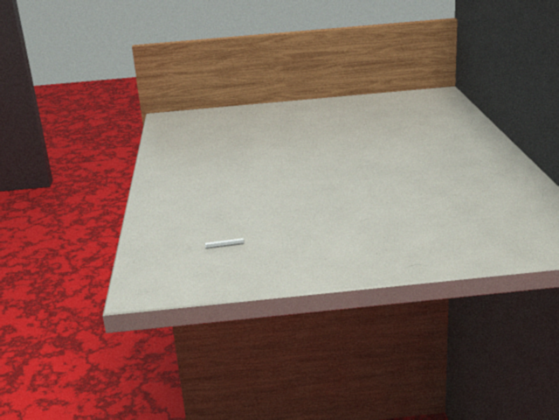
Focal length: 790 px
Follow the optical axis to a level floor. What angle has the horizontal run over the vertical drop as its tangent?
Around 65 deg.
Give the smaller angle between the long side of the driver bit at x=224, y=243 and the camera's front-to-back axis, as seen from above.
Around 83 deg.
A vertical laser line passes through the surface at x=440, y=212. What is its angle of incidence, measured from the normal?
Around 0 deg.
